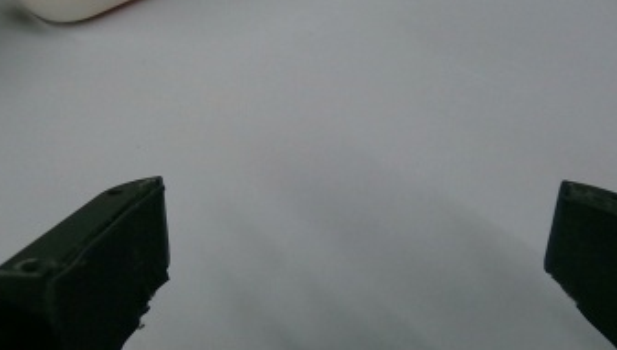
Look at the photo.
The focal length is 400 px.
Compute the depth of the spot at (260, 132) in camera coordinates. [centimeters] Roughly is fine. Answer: 20 cm
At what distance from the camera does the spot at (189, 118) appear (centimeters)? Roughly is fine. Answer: 21 cm
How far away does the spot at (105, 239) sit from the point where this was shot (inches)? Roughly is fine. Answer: 3 in
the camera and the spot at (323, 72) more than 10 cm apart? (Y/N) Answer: Y
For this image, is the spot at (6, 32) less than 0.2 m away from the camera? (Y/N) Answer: N
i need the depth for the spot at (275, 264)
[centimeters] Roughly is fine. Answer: 15 cm
